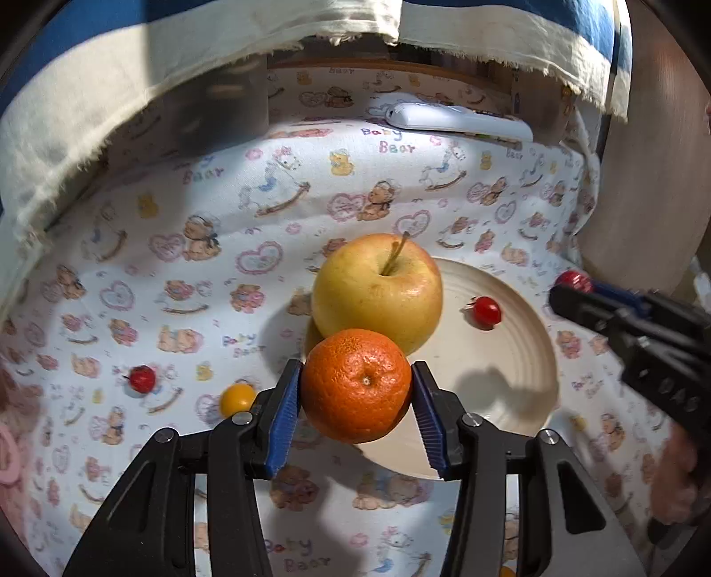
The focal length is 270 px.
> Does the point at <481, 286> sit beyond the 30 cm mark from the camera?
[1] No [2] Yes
1
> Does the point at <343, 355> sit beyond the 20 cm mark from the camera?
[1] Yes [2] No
2
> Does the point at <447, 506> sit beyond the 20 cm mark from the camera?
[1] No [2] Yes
1
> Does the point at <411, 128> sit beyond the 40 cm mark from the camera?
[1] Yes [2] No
2
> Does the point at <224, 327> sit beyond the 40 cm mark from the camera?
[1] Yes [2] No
2
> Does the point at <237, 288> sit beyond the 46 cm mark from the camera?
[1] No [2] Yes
1
